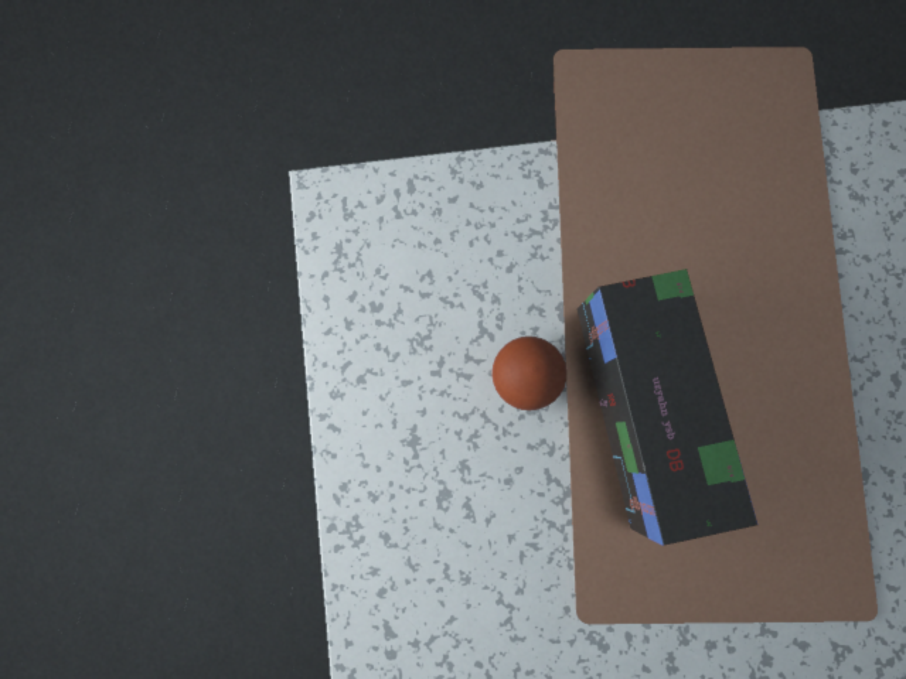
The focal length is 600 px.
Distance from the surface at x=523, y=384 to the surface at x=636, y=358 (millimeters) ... 100
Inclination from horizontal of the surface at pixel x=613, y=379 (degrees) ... 90
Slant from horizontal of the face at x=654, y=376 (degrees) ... 0
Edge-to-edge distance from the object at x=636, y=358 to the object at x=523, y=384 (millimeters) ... 32
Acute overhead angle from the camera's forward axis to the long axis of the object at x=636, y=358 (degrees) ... 11
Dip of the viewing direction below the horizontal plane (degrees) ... 81
